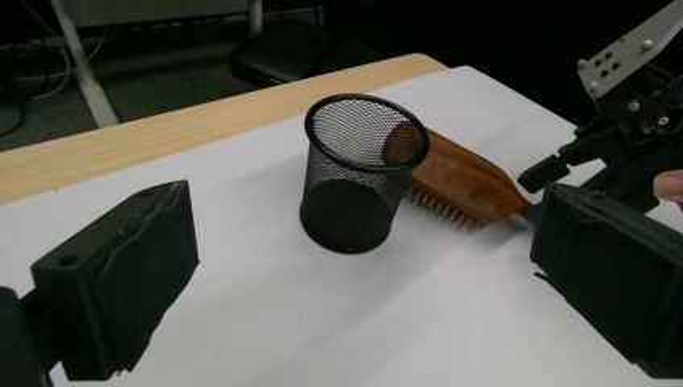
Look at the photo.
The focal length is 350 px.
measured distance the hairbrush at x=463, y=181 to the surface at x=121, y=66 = 68.2 inches.
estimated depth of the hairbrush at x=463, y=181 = 12.2 inches.
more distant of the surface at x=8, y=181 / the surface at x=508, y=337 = The surface at x=8, y=181.
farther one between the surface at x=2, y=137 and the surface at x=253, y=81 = The surface at x=2, y=137.
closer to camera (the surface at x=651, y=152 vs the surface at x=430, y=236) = The surface at x=651, y=152.
